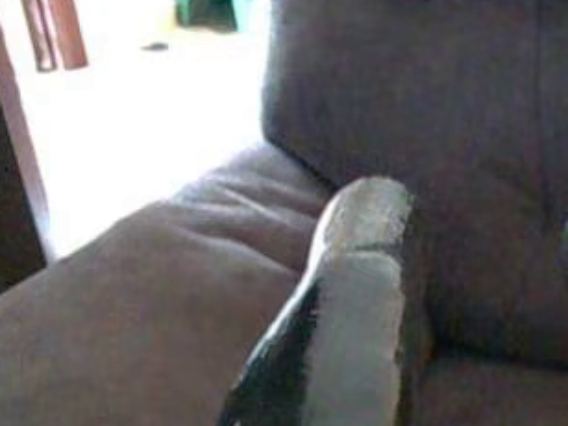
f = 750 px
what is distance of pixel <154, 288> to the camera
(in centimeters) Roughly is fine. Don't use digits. fifty-two centimetres
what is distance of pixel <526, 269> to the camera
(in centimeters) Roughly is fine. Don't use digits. fifty-seven centimetres
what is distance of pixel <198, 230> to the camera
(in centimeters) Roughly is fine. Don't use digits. fifty-eight centimetres
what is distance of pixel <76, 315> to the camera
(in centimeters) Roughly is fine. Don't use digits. fifty centimetres
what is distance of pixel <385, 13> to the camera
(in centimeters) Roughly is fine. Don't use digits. fifty-nine centimetres
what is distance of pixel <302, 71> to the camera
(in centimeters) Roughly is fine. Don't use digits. sixty-three centimetres
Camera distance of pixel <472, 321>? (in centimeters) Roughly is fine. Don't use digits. sixty centimetres
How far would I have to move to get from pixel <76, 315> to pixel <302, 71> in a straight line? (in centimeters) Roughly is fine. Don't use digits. twenty-seven centimetres
